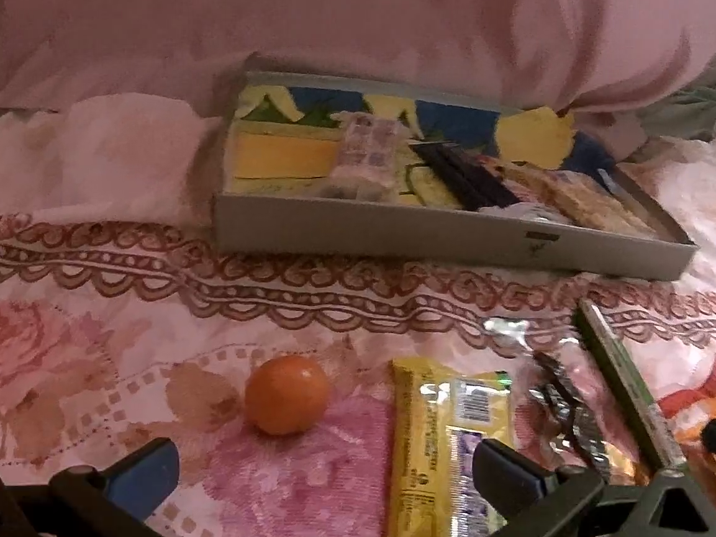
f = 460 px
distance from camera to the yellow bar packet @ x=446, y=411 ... 18 cm.
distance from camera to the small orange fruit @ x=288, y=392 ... 17 cm.
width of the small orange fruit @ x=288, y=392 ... 3 cm.
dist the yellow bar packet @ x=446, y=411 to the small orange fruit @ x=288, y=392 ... 7 cm.
